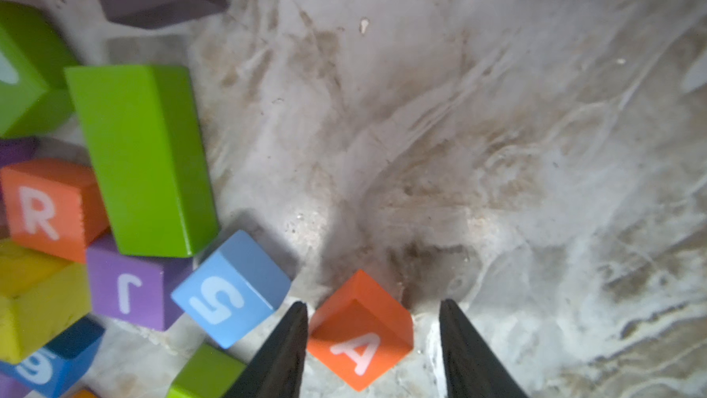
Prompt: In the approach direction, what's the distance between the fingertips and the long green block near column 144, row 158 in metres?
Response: 0.013 m

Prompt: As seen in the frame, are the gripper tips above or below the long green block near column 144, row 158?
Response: below

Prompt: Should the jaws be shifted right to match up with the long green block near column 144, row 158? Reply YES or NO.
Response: NO

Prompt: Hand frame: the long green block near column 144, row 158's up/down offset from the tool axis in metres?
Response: 0.052 m up

